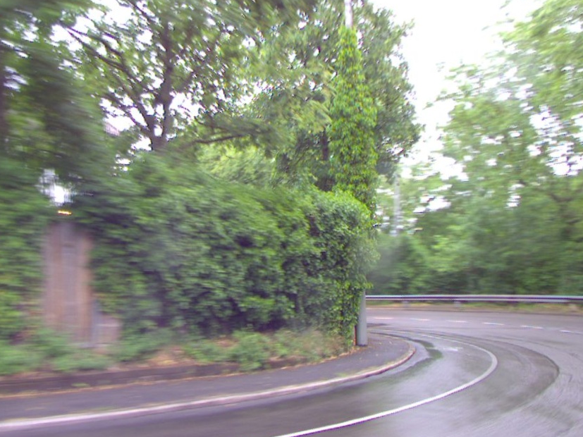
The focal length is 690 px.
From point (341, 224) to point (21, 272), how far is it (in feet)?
29.2

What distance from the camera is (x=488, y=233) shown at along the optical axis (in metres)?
43.4

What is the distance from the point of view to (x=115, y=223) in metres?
10.5

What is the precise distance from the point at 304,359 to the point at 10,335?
6.63 meters

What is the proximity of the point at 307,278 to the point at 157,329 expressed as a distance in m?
5.68

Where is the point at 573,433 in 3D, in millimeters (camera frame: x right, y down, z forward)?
(3019, 2275, 8085)

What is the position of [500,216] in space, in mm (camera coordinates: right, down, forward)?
(11661, -27, 42545)

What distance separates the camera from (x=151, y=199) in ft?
35.5

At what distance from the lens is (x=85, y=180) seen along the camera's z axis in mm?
10176

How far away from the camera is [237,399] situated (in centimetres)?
963

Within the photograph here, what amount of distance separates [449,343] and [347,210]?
5.68 m

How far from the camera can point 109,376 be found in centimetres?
977

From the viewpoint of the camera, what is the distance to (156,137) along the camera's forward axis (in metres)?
13.9

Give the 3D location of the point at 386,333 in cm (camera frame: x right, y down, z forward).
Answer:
(296, 356, 2294)

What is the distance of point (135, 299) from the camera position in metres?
10.8

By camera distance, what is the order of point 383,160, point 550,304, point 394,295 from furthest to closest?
point 394,295
point 550,304
point 383,160

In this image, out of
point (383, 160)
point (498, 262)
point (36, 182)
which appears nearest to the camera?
point (36, 182)

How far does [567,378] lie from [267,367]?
16.6 feet

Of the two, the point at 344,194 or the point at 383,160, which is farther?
the point at 383,160

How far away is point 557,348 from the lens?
1869cm

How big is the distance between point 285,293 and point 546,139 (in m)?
25.3

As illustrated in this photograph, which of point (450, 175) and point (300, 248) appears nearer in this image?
point (300, 248)

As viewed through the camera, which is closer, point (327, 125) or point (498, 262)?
point (327, 125)
